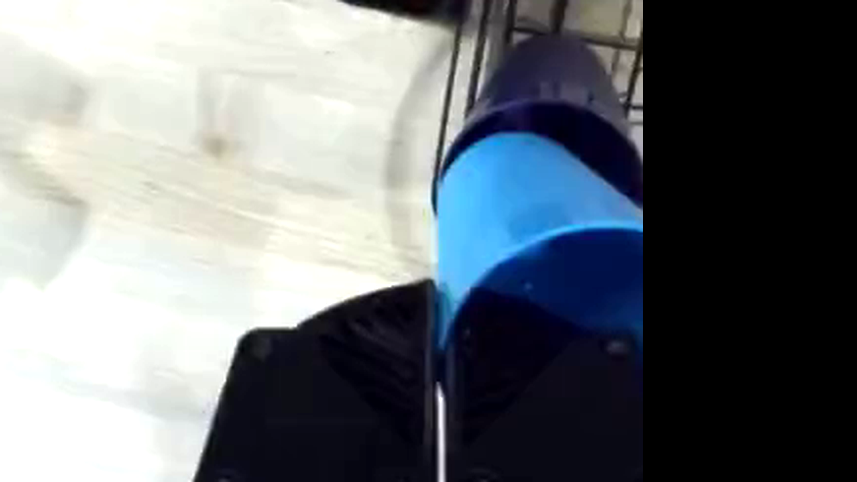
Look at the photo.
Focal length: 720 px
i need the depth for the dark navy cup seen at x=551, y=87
Looks like 0.242 meters.
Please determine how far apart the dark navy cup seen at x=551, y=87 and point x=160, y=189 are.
Straight line: 0.243 meters.
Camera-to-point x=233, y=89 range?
Approximately 0.395 meters.
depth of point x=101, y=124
Roughly 0.416 meters from the viewpoint.
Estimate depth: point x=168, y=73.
Around 0.401 meters.
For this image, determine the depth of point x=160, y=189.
Estimated at 0.416 meters.
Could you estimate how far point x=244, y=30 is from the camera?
The camera is 0.387 meters from point x=244, y=30.
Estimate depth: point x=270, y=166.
Somewhere near 0.399 meters.
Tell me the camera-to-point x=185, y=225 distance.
Roughly 0.418 meters from the viewpoint.
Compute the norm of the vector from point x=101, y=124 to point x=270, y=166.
Straight line: 0.096 meters.
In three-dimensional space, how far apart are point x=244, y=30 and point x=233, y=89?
It comes to 0.031 meters.
